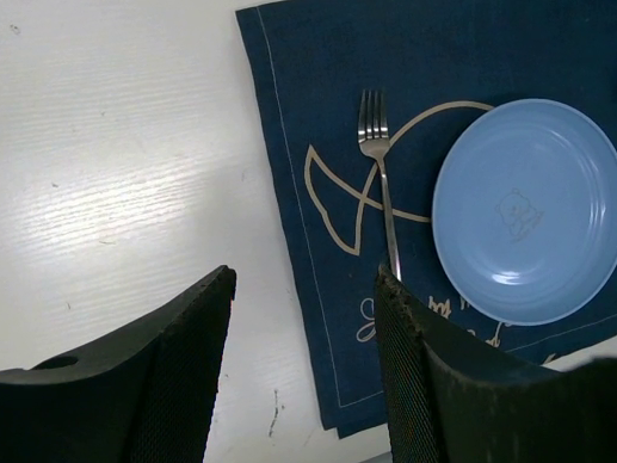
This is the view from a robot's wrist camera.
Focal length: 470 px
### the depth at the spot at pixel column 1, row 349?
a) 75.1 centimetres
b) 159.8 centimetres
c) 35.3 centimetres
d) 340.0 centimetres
c) 35.3 centimetres

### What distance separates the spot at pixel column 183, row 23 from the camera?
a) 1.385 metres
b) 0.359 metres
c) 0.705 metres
b) 0.359 metres

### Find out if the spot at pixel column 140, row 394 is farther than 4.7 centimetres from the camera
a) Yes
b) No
a) Yes

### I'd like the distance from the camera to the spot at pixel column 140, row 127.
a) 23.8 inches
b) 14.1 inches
b) 14.1 inches

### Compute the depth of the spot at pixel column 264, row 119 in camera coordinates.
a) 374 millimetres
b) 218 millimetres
a) 374 millimetres

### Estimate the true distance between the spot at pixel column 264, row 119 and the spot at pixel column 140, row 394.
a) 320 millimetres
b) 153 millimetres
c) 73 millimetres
a) 320 millimetres

